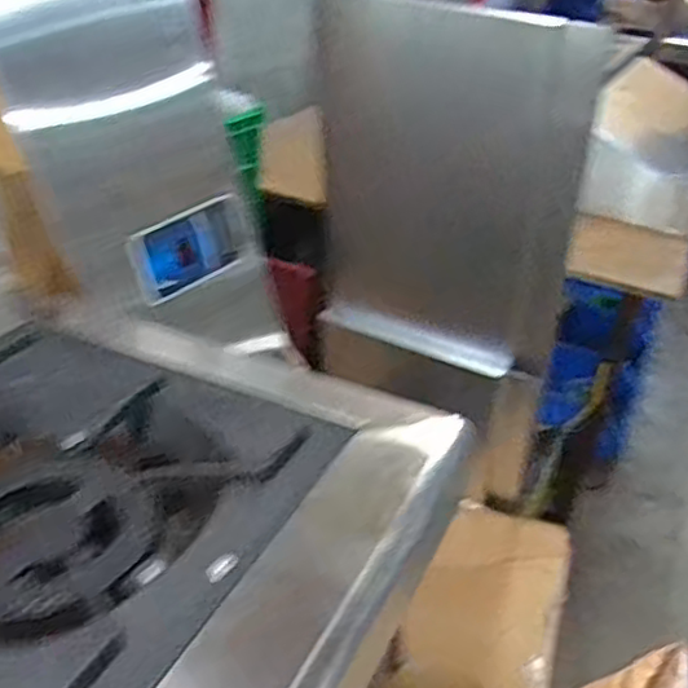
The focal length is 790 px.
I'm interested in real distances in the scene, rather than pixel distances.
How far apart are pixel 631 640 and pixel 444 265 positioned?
118.4cm

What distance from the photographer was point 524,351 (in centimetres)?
103.1

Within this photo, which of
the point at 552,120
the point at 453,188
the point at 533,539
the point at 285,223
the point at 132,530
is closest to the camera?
the point at 132,530

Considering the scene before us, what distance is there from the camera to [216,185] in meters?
0.793

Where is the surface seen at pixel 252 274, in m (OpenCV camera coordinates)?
(-0.099, -0.075, 0.862)

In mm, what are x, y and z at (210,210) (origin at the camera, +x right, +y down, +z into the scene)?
(-135, -135, 799)

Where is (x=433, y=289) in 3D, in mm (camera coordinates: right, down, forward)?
(117, -72, 1024)

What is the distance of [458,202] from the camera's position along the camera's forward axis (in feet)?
3.092

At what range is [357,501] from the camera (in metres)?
0.494

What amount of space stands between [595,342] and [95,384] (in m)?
1.571

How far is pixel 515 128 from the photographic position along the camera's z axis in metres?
0.853

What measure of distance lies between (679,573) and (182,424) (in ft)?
6.189

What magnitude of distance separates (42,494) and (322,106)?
60.3cm

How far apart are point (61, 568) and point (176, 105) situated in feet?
1.432

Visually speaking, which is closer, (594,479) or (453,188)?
(453,188)

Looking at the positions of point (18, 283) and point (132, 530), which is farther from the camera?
point (18, 283)

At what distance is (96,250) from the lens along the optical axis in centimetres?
72.4

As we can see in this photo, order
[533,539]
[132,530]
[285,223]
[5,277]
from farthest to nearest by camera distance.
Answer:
[285,223]
[533,539]
[5,277]
[132,530]

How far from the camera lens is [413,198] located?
3.171 feet

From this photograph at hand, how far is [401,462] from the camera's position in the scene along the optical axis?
0.520 metres

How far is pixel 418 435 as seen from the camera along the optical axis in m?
0.534

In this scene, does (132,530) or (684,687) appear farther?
(684,687)

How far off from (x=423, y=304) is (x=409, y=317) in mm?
32
